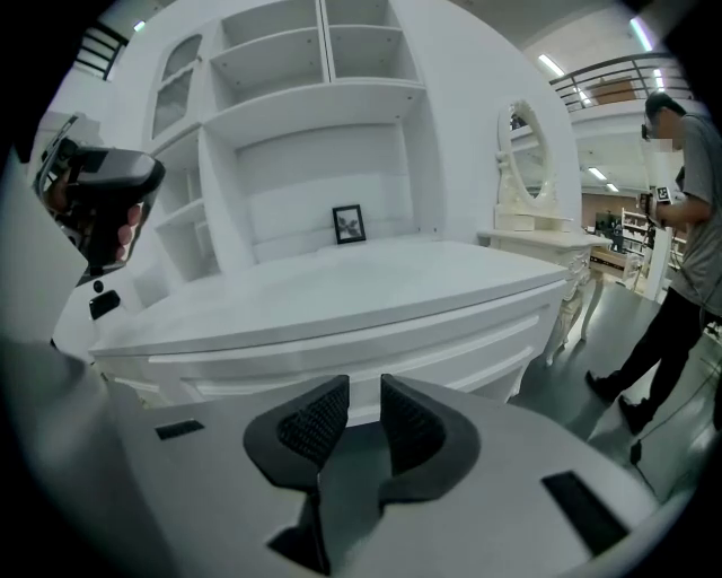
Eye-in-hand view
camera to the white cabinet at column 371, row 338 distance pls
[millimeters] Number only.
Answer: 140
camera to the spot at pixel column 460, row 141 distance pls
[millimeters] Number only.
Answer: 638
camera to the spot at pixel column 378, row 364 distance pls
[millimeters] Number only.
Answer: 152
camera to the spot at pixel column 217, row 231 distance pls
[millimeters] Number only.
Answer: 430
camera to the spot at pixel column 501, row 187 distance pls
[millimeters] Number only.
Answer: 730
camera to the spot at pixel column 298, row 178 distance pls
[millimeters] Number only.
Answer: 618
